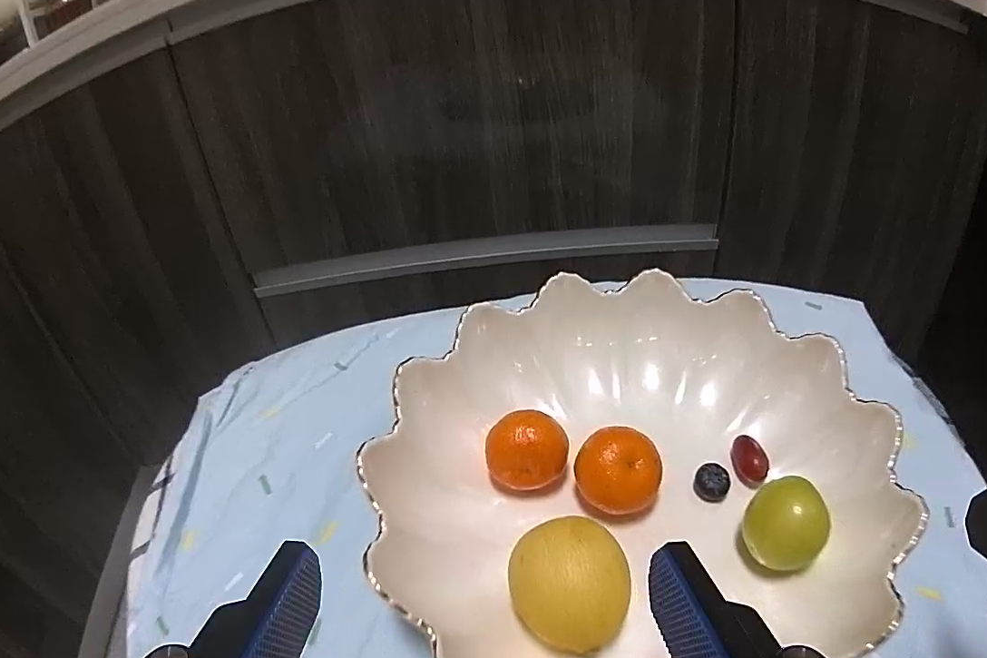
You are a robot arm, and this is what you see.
the smaller mandarin at (528,445) est. width	0.044 m
d(the green fruit at (786,523), the yellow lemon at (569,575))	0.109 m
